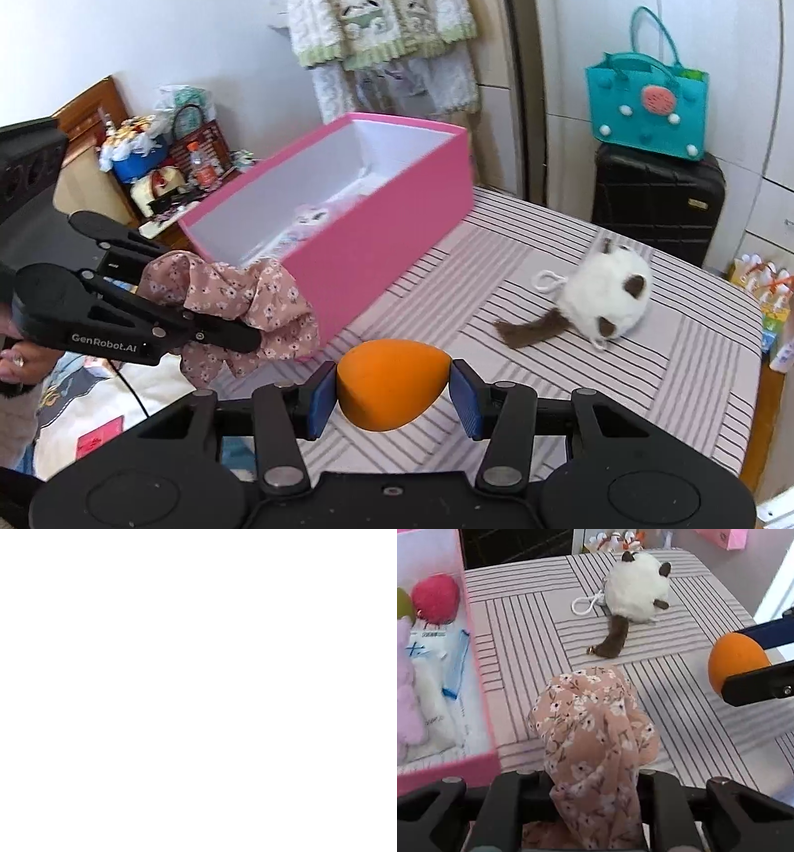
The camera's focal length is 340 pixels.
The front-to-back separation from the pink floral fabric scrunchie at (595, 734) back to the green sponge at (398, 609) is 21.7 cm.
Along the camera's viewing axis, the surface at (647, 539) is 129.3 cm out.
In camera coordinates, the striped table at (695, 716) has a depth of 33.3 cm.
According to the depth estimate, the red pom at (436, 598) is 33.5 cm from the camera.
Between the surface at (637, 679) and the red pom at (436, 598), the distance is 23.6 cm.
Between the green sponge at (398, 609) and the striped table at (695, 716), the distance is 33.6 cm.
